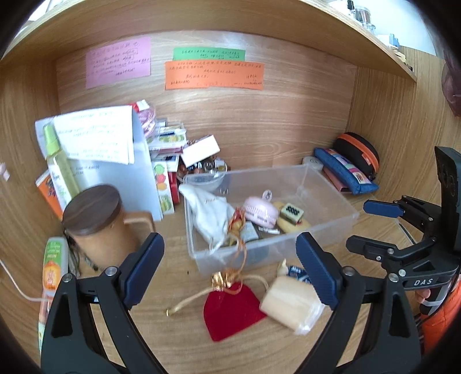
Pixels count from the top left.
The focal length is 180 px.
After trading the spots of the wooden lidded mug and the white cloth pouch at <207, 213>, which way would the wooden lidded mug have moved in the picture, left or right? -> right
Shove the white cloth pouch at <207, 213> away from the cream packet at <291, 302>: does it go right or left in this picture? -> left
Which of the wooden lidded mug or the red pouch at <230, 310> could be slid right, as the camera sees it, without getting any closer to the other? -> the red pouch
